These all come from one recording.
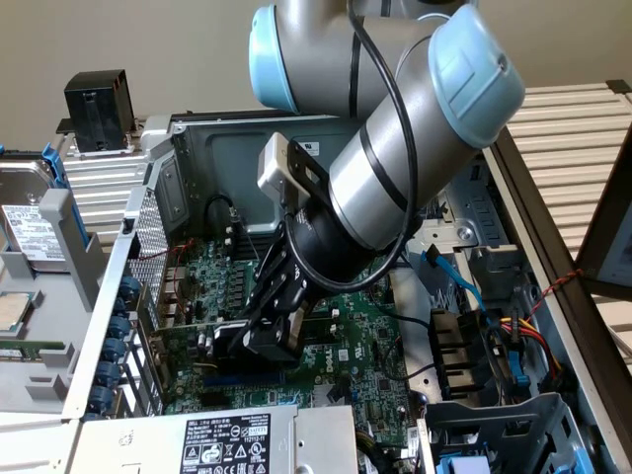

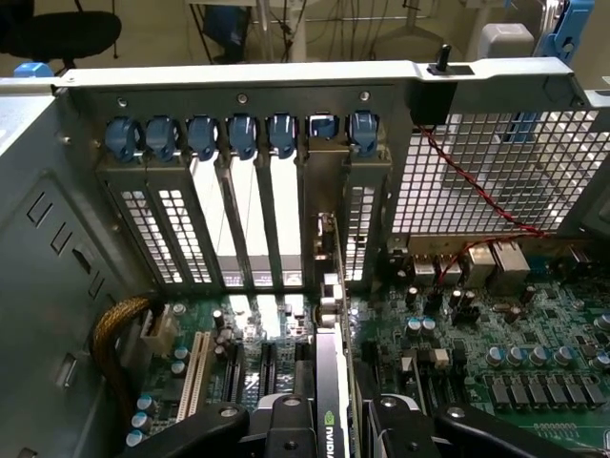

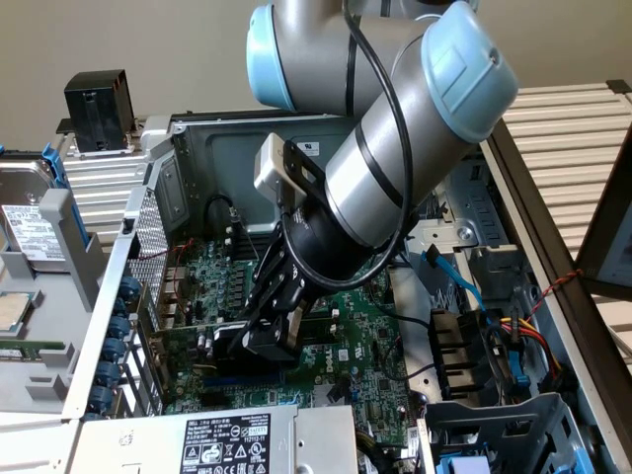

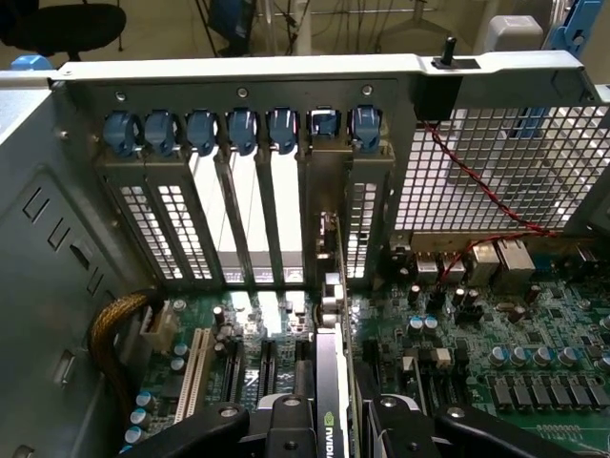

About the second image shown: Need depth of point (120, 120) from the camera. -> 182 mm from the camera.
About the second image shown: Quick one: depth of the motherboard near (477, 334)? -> Maybe 239 mm.
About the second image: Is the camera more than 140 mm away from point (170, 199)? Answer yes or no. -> Yes.
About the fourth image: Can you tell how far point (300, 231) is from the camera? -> I'd estimate 225 mm.
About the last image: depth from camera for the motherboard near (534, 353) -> It's roughly 225 mm from the lens.
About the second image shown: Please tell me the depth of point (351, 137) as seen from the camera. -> It's 185 mm away.
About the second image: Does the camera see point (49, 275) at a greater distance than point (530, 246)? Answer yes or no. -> No.
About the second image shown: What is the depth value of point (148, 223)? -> Looks like 215 mm.
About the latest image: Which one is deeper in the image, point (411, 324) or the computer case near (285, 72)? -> That's point (411, 324).
